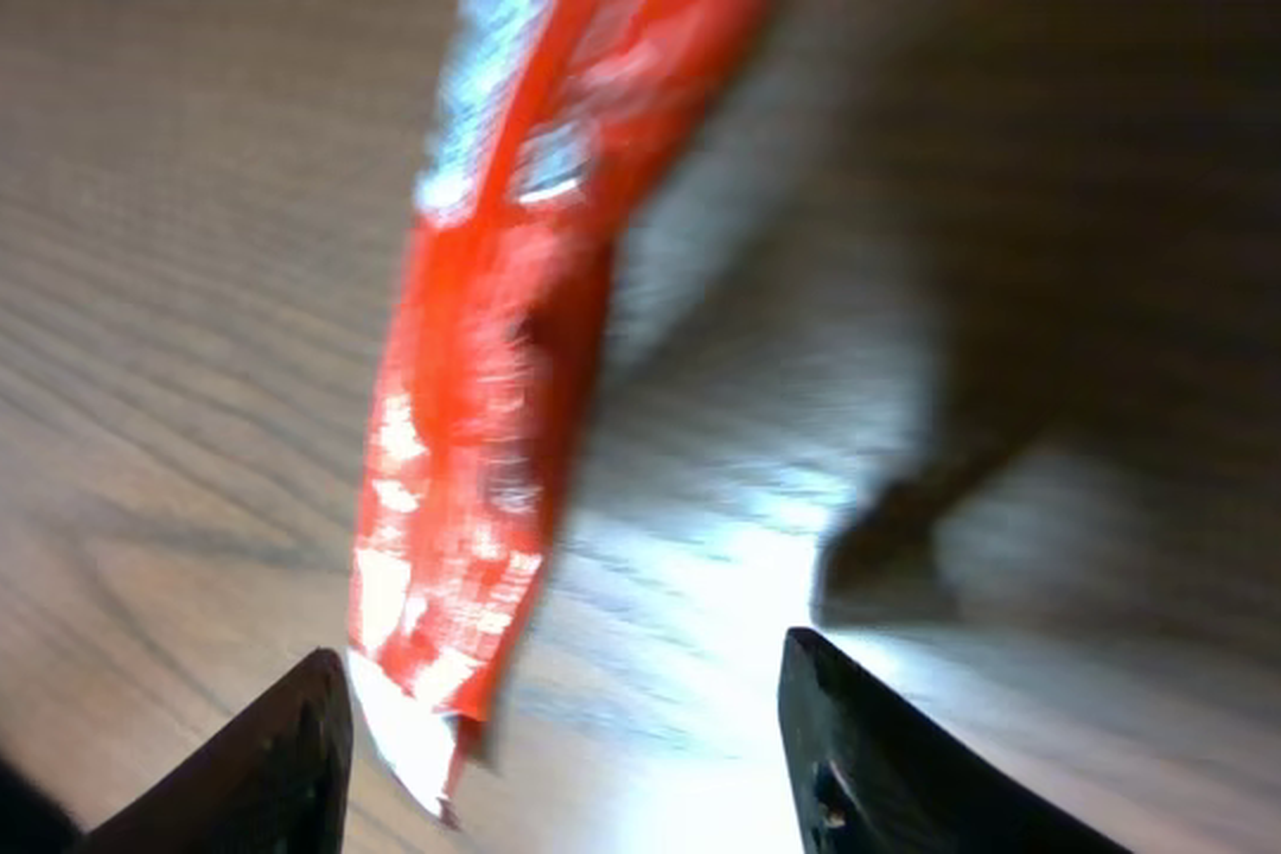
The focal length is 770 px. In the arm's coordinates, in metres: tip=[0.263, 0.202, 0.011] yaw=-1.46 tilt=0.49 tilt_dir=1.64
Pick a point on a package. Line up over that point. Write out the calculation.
Package: pixel (582, 79)
Spot straight below the gripper: (626, 594)
Error right in the picture ≈ -0.005 m
Error up in the picture ≈ 0.070 m
Picture right, in the arm's axes = (cos(yaw), sin(yaw)) = (cos(-1.46), sin(-1.46)) = (0.111, -0.994)
Picture up, in the arm's axes = (-sin(yaw), cos(yaw)) = (0.994, 0.111)
Move = error right × picture right + error up × picture up = -0.005 × (0.111, -0.994) + 0.070 × (0.994, 0.111) = (0.069, 0.013) m
New position = tip + move = (0.263, 0.202) + (0.069, 0.013) = (0.332, 0.215) m
Length of the move = √(0.069² + 0.013²) = 0.070 m
Already lined up (within 0.02 m)? 0.070 ≥ 0.02, so no
